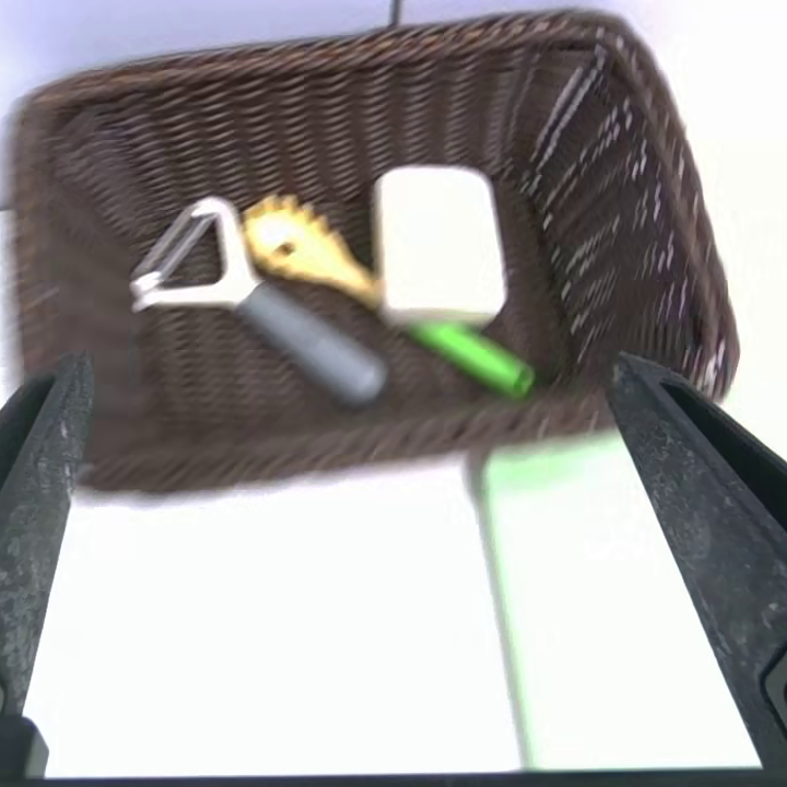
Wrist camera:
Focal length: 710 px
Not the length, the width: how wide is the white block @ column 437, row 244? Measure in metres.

Around 0.065 m.

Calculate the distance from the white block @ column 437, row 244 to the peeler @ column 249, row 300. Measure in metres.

Around 0.104 m.

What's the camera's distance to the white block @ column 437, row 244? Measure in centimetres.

Around 36.5 cm.

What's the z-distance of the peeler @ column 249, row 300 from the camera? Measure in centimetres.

Around 38.6 cm.

